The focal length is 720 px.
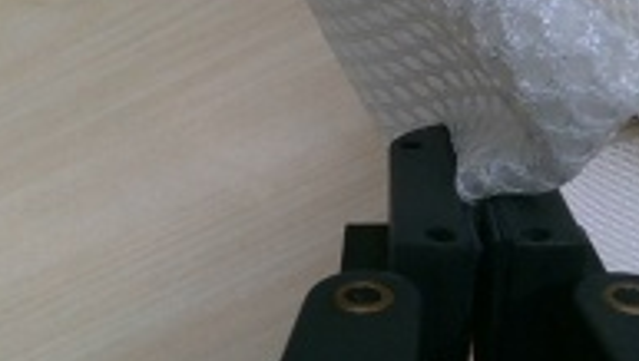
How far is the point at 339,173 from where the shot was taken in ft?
0.64

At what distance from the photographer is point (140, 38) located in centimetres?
21.1

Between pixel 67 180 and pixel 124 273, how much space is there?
0.099 ft

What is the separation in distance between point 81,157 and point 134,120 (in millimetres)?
17

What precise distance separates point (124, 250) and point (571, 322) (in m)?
0.14

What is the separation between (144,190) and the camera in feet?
0.63

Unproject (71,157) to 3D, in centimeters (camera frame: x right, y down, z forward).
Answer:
(-6.4, -0.6, 19.8)

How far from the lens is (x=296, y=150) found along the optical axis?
0.20 meters

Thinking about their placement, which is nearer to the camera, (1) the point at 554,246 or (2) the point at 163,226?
(1) the point at 554,246

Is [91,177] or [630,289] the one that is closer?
[630,289]

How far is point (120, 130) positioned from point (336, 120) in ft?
0.19

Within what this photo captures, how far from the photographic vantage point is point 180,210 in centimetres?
19.1

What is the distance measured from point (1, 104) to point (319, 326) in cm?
16.1

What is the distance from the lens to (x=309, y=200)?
7.51 inches

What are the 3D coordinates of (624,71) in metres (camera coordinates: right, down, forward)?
(0.038, -0.014, 0.086)

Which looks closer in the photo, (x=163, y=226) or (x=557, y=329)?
(x=557, y=329)

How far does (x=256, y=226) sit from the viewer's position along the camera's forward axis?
188 mm

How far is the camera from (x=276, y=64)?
0.21m

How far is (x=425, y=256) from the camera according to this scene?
8.4 cm

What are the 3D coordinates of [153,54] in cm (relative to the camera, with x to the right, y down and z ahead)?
(-4.6, -3.5, 20.9)
